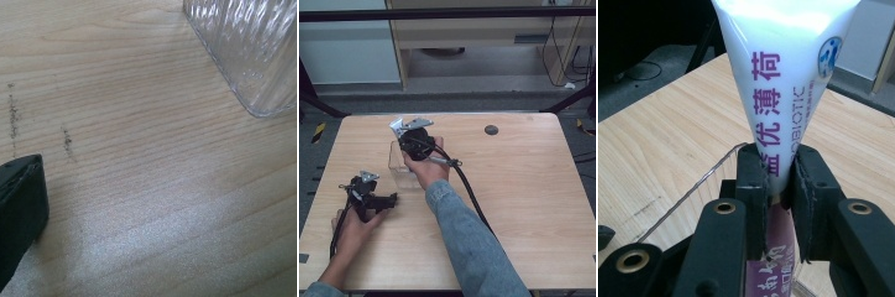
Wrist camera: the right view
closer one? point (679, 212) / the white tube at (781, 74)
The white tube at (781, 74), it seems.
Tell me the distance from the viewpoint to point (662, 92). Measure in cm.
Somewhere near 38.2 centimetres.
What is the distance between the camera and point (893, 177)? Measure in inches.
10.8 inches.
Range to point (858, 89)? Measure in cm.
134.9 centimetres from the camera.
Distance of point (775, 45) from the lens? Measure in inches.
2.7 inches from the camera.
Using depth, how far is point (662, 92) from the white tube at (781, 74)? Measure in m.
They're about 0.339 metres apart.
